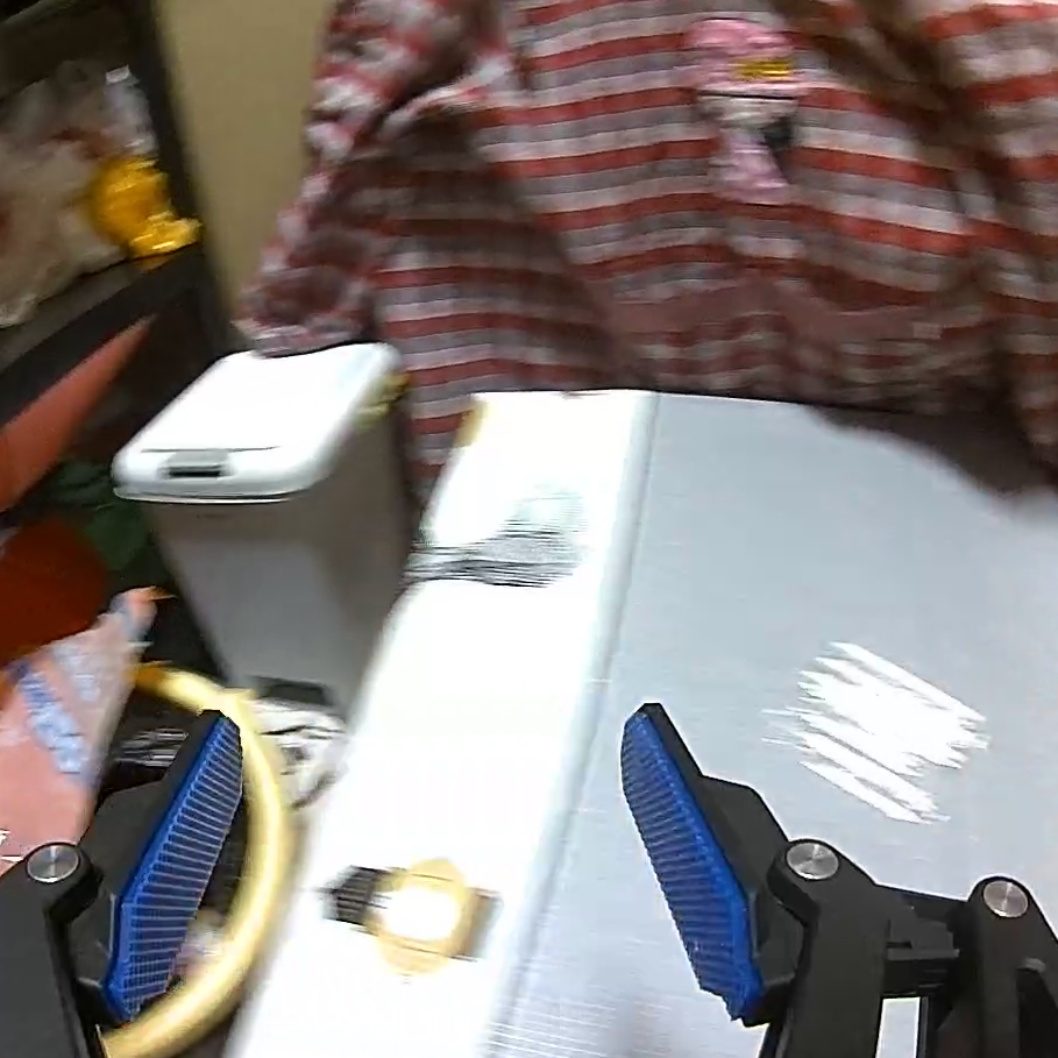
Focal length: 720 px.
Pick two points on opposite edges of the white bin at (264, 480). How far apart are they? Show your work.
Physical size: about 34.1 cm
Opposite edges: (251, 353), (275, 690)
Size in the image = sqrt((275 - 251)^2 + (690 - 353)^2) = 338 px
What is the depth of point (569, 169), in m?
0.524
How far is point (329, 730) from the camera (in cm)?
71.8
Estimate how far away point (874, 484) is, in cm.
45.4
